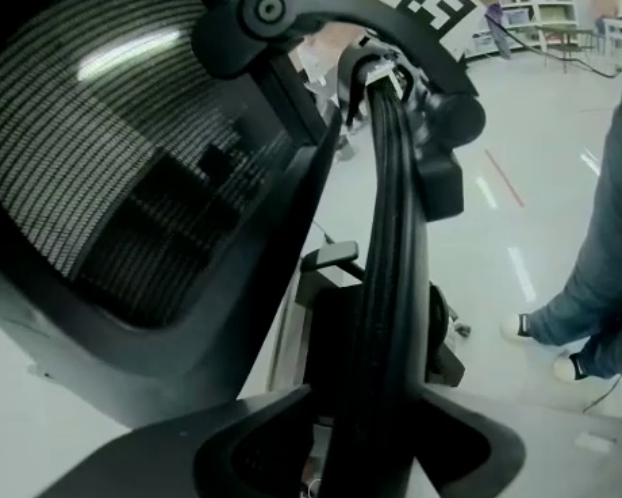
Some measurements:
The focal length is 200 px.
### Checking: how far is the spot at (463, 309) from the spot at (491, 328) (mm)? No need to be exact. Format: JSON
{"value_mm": 182}

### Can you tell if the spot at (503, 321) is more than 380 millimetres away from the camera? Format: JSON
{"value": true}

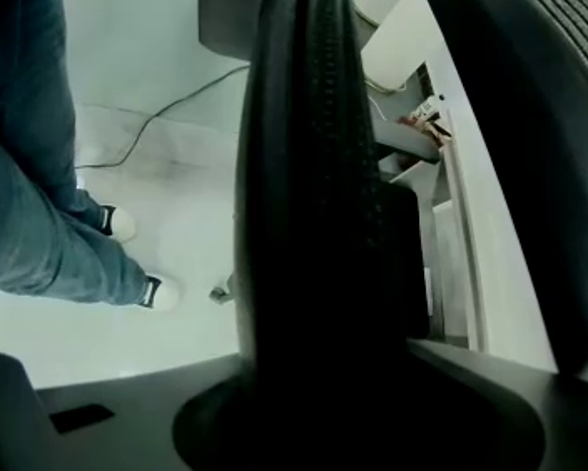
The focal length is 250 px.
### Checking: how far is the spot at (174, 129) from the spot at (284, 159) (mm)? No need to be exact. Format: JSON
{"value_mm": 1048}

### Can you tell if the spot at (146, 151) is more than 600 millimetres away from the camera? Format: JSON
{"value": true}

